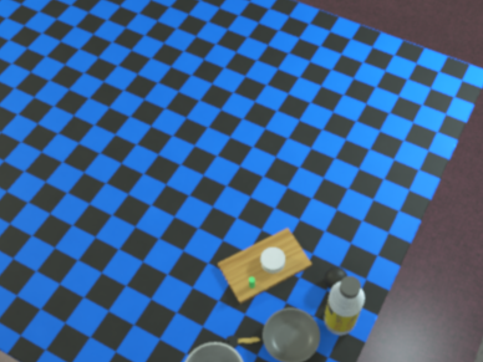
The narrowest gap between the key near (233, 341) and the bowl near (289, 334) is 0.6 in.
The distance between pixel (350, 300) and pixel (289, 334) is 5.9 in.
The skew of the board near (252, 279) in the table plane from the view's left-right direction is 28°.
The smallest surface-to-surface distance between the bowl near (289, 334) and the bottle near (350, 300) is 0.6 in.
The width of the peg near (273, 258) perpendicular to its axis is 1.6 in.
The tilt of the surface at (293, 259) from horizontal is 0°.
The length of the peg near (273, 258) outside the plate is 0.7 in.
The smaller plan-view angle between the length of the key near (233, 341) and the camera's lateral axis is 2°.
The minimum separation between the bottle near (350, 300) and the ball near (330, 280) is 0.7 in.
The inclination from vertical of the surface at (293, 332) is 90°.
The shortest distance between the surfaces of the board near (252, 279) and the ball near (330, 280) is 1.2 in.
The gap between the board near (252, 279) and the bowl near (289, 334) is 1.9 in.
